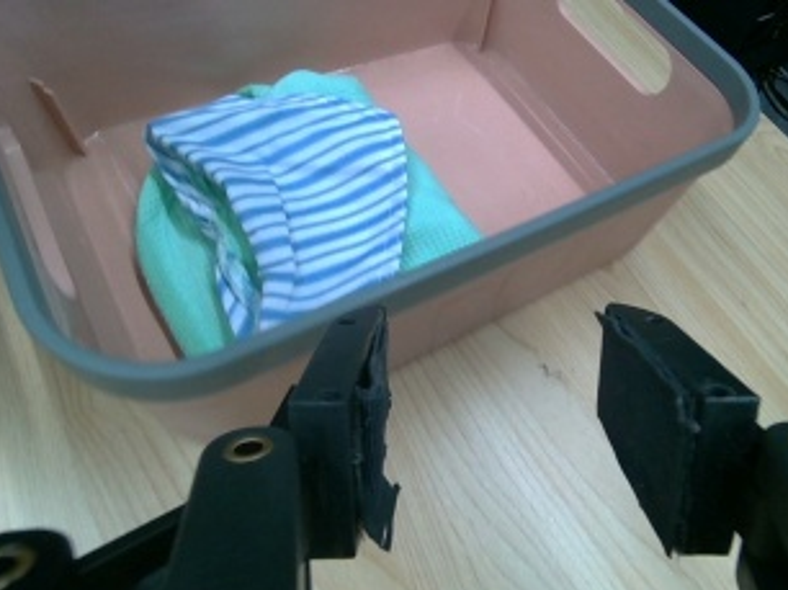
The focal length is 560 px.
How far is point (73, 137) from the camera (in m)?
0.25
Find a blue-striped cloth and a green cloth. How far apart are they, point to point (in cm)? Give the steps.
Blue-striped cloth: pixel (287, 163), depth ≈ 24.7 cm
Green cloth: pixel (173, 248), depth ≈ 23.7 cm
Difference in the image plane ≈ 6.0 cm
Depth difference = 24.7 − 23.7 = 1.0 cm
Straight-line distance = √(difference in the image plane² + depth difference²) = √(6.0² + 1.0²) = 6.1 cm
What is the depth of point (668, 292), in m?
0.28
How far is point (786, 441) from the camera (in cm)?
6.7
